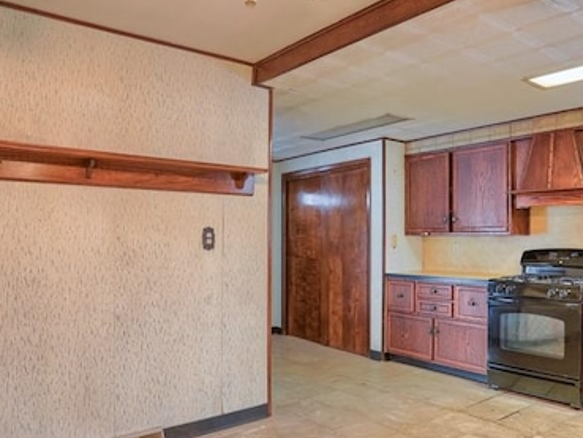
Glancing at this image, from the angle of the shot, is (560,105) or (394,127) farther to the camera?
(394,127)

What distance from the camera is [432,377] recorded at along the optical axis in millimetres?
4550

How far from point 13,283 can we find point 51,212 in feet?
1.37

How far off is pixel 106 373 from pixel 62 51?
6.07ft

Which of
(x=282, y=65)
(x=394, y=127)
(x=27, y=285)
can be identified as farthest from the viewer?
(x=394, y=127)

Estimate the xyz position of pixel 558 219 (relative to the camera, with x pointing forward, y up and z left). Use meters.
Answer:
(4.41, 0.00, -2.46)

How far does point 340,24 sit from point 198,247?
1638 mm

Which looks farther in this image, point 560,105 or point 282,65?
point 560,105

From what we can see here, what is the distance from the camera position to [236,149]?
11.4ft

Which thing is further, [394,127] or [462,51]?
[394,127]

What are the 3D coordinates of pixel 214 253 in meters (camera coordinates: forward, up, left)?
(3.35, -0.24, 0.52)

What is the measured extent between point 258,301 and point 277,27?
5.98 feet

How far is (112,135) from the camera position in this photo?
2992 millimetres

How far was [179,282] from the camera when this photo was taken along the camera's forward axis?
10.5 feet

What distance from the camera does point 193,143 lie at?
3.28 meters

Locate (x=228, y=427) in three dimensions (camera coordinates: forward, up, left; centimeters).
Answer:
(333, -142, 42)

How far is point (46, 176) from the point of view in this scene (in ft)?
9.06

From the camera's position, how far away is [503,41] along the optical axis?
8.86 feet

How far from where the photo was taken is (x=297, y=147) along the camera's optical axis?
5908mm

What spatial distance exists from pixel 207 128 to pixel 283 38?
0.78 metres

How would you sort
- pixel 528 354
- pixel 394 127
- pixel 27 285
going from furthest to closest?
1. pixel 394 127
2. pixel 528 354
3. pixel 27 285

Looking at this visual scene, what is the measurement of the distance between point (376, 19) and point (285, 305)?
15.4 ft

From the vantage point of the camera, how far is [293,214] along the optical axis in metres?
6.61
